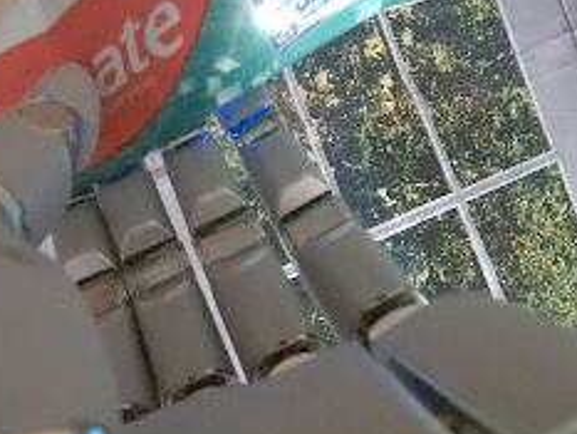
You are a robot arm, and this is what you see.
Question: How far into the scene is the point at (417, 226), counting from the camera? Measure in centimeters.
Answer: Approx. 57.6 centimeters.

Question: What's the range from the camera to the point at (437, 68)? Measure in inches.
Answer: Approx. 24.5 inches.

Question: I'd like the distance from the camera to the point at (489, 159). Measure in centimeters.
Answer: Approx. 62.4 centimeters.

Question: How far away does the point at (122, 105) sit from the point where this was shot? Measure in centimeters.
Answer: Approx. 12.9 centimeters.

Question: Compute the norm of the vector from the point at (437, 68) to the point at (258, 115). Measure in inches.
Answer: Approx. 20.1 inches.

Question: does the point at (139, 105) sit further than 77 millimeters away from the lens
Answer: Yes.

